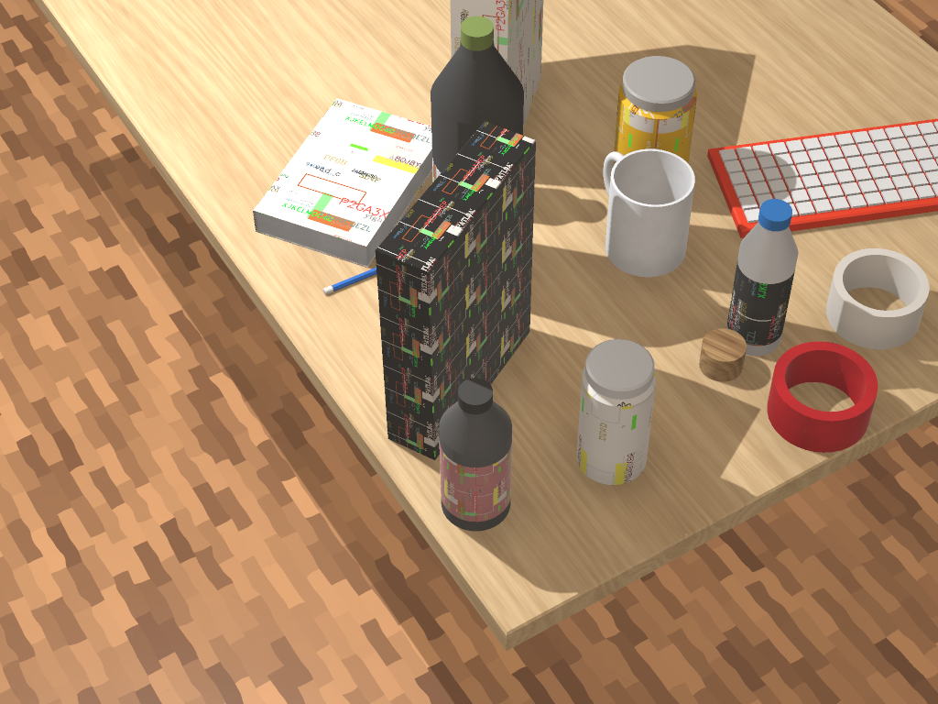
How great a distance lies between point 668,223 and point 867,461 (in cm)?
91.2

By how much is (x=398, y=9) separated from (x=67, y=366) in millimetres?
884

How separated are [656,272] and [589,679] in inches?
28.10

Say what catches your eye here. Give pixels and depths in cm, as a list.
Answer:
- box (456, 283): 148.8 cm
- book (348, 182): 181.9 cm

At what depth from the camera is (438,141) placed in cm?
162.3

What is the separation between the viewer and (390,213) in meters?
1.798

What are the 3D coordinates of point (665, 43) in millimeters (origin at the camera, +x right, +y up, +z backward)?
(232, 364, -2017)

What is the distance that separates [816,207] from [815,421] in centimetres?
31.5

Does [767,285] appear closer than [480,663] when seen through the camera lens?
Yes

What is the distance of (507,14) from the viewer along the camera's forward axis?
5.555ft

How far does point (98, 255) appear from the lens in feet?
9.103

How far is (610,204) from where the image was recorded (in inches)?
68.45

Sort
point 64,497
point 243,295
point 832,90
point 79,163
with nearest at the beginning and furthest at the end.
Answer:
point 832,90
point 64,497
point 243,295
point 79,163

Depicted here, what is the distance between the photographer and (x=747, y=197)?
182.3 centimetres

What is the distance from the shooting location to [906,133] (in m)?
1.887

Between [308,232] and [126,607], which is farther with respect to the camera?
[126,607]

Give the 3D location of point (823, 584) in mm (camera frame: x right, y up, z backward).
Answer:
(488, -320, -2355)

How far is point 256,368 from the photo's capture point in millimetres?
2615
